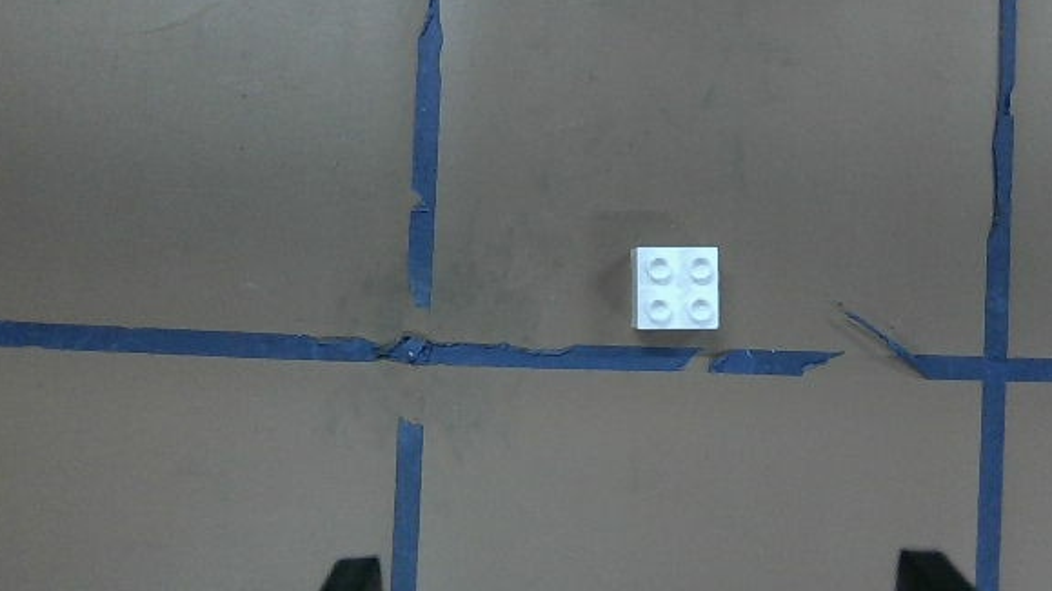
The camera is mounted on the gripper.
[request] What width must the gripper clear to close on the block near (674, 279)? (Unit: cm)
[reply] about 3.3 cm
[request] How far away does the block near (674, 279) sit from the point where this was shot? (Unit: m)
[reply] about 0.324 m
